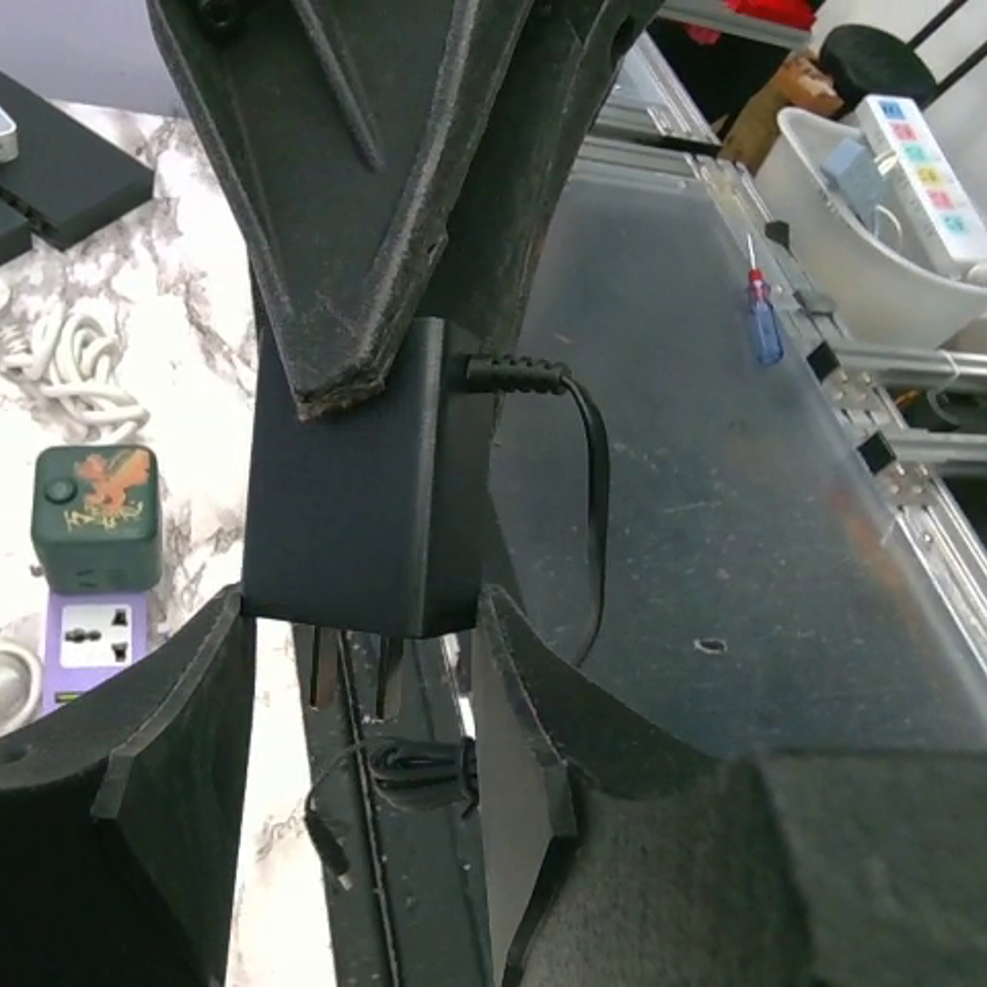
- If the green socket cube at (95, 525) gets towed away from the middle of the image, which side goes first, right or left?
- Left
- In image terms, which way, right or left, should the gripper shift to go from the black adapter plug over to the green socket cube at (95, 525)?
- Left
